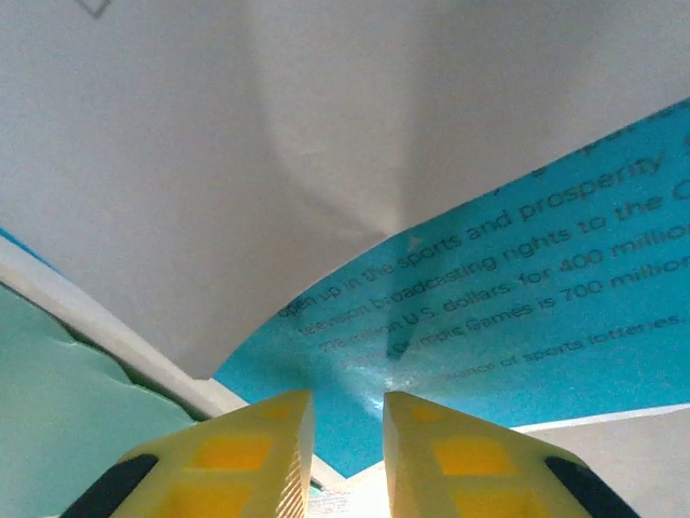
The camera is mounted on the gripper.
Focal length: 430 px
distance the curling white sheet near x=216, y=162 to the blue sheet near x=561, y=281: 2.1 in.
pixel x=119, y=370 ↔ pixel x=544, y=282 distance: 3.5 in.
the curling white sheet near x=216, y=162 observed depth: 2.2 in.
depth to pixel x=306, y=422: 3.2 in.
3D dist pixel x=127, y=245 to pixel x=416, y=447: 2.2 in.
